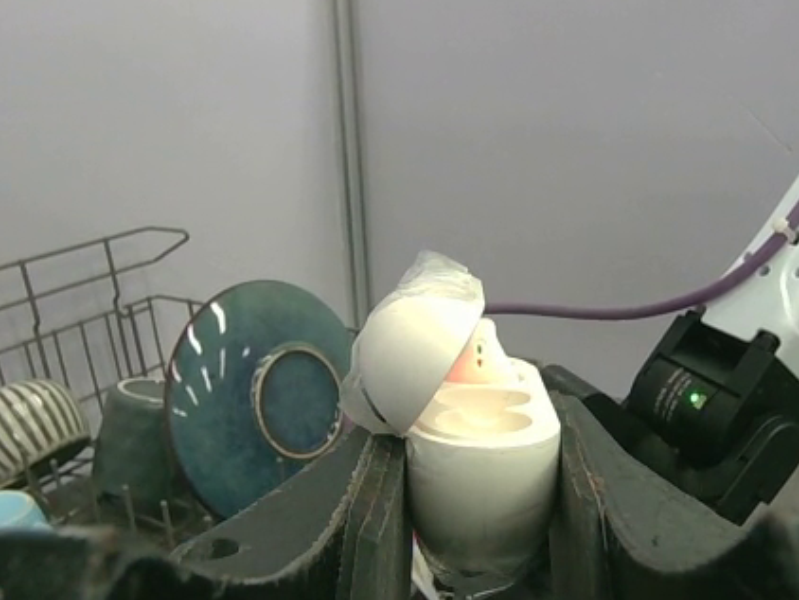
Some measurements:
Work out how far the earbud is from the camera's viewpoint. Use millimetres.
The earbud is at a depth of 122 mm.
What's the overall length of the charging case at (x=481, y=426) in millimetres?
Physically, the charging case at (x=481, y=426) is about 44 mm in length.
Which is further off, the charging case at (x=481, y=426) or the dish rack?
Comparing the charging case at (x=481, y=426) with the dish rack, the object at greater depth is the dish rack.
